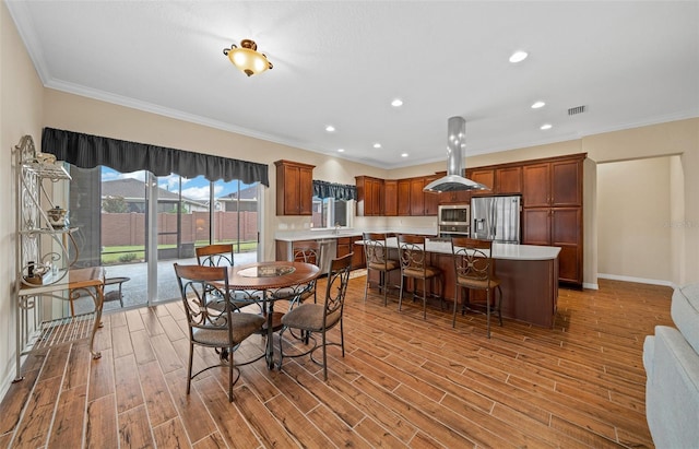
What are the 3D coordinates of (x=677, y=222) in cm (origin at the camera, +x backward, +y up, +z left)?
(-437, 4, -550)

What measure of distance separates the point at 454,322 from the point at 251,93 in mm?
3751

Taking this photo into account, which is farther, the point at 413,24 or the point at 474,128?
the point at 474,128

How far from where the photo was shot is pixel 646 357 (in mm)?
1408

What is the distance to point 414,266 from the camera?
3.60 meters

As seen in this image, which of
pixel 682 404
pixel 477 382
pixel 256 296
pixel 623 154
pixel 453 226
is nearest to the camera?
pixel 682 404

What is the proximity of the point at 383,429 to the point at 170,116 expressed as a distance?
15.0 feet

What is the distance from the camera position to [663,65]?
2.63 meters

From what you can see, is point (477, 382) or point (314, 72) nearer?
point (477, 382)

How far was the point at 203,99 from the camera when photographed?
3471mm

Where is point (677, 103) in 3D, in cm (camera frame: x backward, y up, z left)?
(-348, 162, -438)

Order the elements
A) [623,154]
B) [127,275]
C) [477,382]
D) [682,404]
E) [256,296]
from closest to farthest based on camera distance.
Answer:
1. [682,404]
2. [477,382]
3. [256,296]
4. [127,275]
5. [623,154]

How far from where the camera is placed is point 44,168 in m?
2.29

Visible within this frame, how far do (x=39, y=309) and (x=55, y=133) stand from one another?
1974 millimetres

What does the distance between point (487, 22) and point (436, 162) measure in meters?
4.82

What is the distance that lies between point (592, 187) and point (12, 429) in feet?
23.8

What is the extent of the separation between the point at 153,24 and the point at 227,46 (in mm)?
551

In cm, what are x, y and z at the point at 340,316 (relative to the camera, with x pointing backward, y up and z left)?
(-228, -80, 8)

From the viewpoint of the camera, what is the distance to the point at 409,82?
300 cm

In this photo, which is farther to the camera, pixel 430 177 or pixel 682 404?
pixel 430 177

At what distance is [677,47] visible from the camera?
7.74 feet

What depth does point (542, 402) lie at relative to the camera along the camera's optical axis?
1.81 meters

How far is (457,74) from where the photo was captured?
2824 mm
